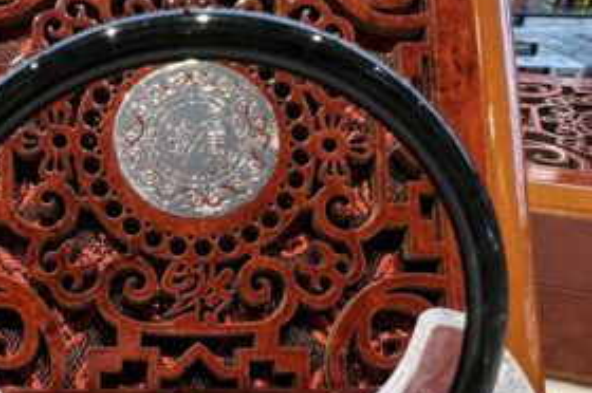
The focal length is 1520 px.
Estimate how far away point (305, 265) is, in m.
0.23
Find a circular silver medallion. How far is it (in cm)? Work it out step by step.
Position in the image: (197, 138)
Edge pixels: (117, 119), (275, 159)
Size in the image = sqrt((275 - 117)^2 + (159 - 119)^2) = 163 px
Real size: about 2.5 cm
Distance from the camera = focal length * real size / size in the image = 1520 * 2.5 / 163 = 23.3 cm
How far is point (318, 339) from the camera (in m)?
0.24
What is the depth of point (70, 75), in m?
0.17
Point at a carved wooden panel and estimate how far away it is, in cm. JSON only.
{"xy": [155, 263], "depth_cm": 23.3}
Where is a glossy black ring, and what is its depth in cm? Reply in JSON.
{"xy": [140, 53], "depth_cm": 17.3}
